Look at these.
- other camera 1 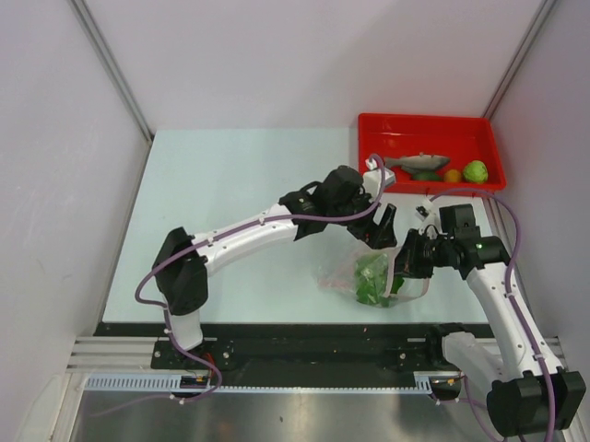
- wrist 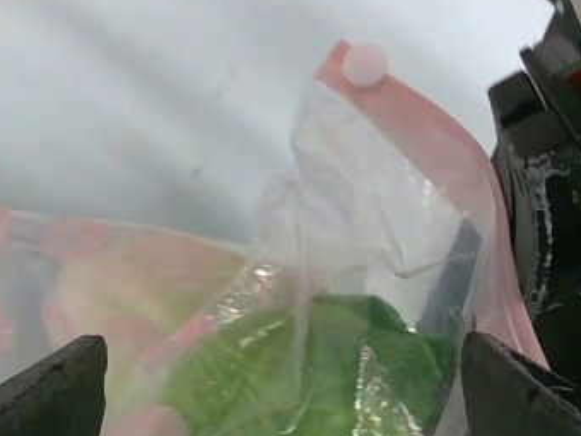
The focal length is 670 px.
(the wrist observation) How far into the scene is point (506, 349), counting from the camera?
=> Around 136 millimetres.
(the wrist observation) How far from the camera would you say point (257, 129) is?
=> I'd say 380 millimetres.
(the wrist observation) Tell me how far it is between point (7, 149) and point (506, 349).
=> 265 millimetres or so.
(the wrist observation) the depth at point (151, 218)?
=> 345 millimetres or so.
